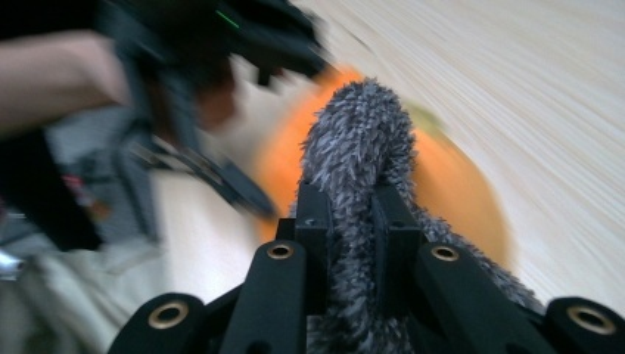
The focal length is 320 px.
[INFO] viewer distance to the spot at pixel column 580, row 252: 20.0cm
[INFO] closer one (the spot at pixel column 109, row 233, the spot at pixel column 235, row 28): the spot at pixel column 235, row 28
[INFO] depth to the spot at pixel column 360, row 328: 7.3cm
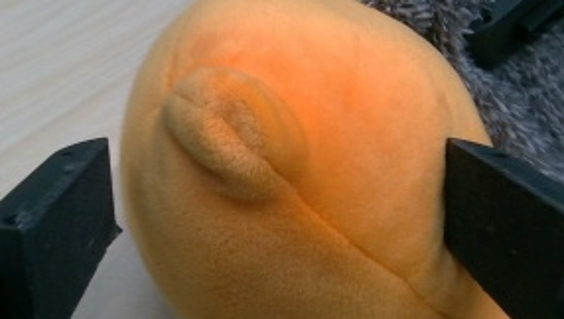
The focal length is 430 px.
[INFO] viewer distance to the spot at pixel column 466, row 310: 9.5cm
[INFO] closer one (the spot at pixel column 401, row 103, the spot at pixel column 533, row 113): the spot at pixel column 401, row 103
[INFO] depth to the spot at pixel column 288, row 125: 7.9cm
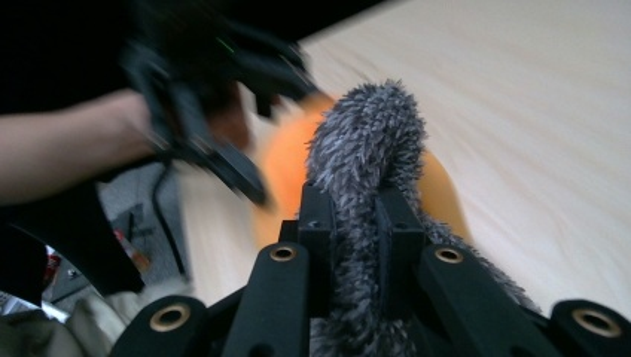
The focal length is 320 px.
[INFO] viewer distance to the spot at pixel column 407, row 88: 37.6cm
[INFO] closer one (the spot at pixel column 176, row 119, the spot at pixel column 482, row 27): the spot at pixel column 176, row 119
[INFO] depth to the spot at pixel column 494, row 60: 36.9cm
